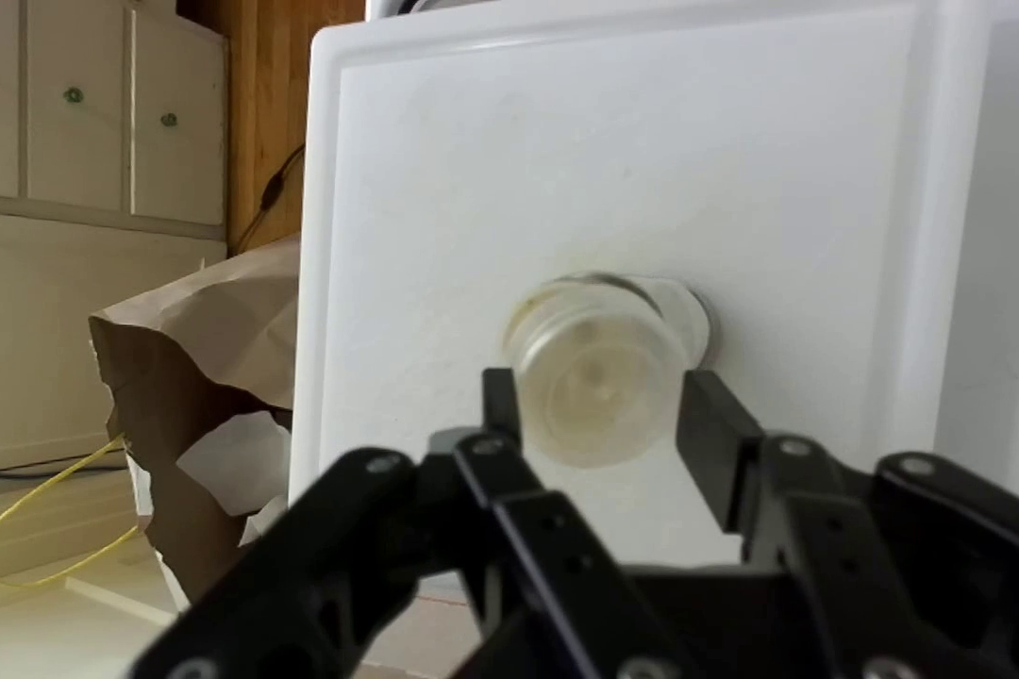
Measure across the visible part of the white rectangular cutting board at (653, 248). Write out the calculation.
Physical size ~ 28.2 cm
Endpoints: (303, 248), (959, 248)
Apparent size = 959 - 303 = 656 px
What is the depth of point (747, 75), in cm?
25.6
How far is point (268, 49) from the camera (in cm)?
172.6
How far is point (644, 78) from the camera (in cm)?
27.5
